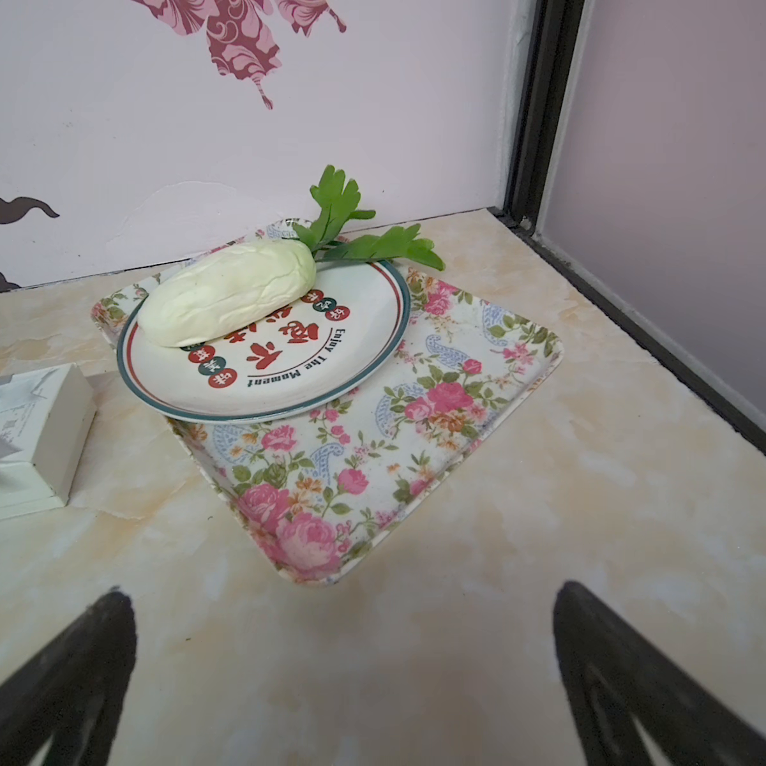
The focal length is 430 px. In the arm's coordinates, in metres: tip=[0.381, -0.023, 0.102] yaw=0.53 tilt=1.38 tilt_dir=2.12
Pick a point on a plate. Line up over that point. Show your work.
Plate: pixel (345, 346)
Spot straight below the gripper: (369, 744)
Offset right in the picture ≈ -0.009 m
Offset up in the picture ≈ 0.199 m
Picture right, in the arm's axes = (cos(yaw), sin(yaw)) = (cos(0.53), sin(0.53)) = (0.863, 0.506)
Picture up, in the arm's axes = (-sin(yaw), cos(yaw)) = (-0.506, 0.863)
Move = offset right × picture right + offset up × picture up = -0.009 × (0.863, 0.506) + 0.199 × (-0.506, 0.863) = (-0.108, 0.167) m
Goal = tip + move = (0.381, -0.023) + (-0.108, 0.167) = (0.273, 0.144) m
Length of the move = √((-0.108)² + 0.167²) = 0.199 m
Lined up already (within 0.02 m)? 0.199 ≥ 0.02, so no
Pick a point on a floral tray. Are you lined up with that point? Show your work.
Floral tray: pixel (475, 426)
Spot straight below the gripper: (369, 744)
Offset right in the picture ≈ 0.067 m
Offset up in the picture ≈ 0.134 m
Picture right, in the arm's axes = (cos(yaw), sin(yaw)) = (cos(0.53), sin(0.53)) = (0.863, 0.506)
Picture up, in the arm's axes = (-sin(yaw), cos(yaw)) = (-0.506, 0.863)
Move = offset right × picture right + offset up × picture up = 0.067 × (0.863, 0.506) + 0.134 × (-0.506, 0.863) = (-0.010, 0.150) m
Goal = tip + move = (0.381, -0.023) + (-0.010, 0.150) = (0.371, 0.127) m
Length of the move = √((-0.010)² + 0.150²) = 0.150 m
Lined up (within 0.02 m)? 0.150 ≥ 0.02, so no
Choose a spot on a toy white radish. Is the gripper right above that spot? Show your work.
Toy white radish: pixel (223, 298)
Spot straight below the gripper: (369, 744)
Offset right in the picture ≈ -0.089 m
Offset up in the picture ≈ 0.216 m
Picture right, in the arm's axes = (cos(yaw), sin(yaw)) = (cos(0.53), sin(0.53)) = (0.863, 0.506)
Picture up, in the arm's axes = (-sin(yaw), cos(yaw)) = (-0.506, 0.863)
Move = offset right × picture right + offset up × picture up = -0.089 × (0.863, 0.506) + 0.216 × (-0.506, 0.863) = (-0.186, 0.141) m
Goal = tip + move = (0.381, -0.023) + (-0.186, 0.141) = (0.195, 0.118) m
Length of the move = √((-0.186)² + 0.141²) = 0.233 m
Lined up (within 0.02 m)? 0.233 ≥ 0.02, so no
